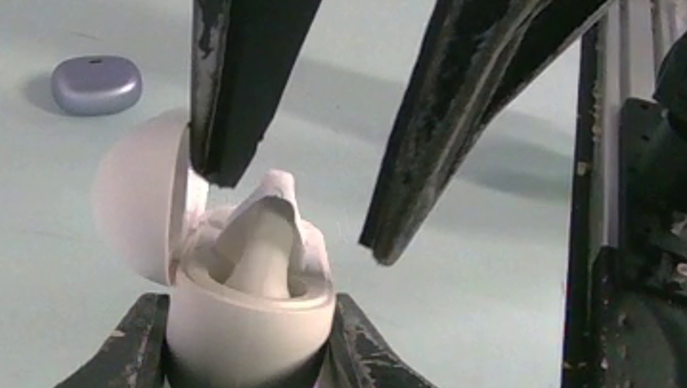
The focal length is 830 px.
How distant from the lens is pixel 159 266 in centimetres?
11.6

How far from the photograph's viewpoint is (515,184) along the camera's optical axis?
1.990 feet

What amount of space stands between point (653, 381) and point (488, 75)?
0.437m

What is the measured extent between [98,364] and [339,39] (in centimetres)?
61.1

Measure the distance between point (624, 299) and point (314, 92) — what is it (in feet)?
0.873

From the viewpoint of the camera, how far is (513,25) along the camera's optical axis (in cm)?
10.3

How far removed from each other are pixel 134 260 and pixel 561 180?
0.536m

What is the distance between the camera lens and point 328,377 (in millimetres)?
120

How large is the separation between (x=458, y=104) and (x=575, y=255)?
48.9 centimetres

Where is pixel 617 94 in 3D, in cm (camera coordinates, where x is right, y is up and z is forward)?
(22.3, 8.2, 70.3)

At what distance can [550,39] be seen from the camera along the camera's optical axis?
133 mm

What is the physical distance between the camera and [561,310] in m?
0.531

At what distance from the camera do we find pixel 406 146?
11.2 cm

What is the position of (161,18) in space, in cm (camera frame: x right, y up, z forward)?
(-15.2, 14.6, 67.3)

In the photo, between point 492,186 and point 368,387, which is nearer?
point 368,387

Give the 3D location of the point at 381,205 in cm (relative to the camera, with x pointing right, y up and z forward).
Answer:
(0.5, -0.2, 11.8)

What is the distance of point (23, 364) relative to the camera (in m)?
0.431

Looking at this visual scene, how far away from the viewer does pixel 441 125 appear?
109mm

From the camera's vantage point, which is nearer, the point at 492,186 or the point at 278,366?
the point at 278,366

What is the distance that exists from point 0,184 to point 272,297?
457 mm
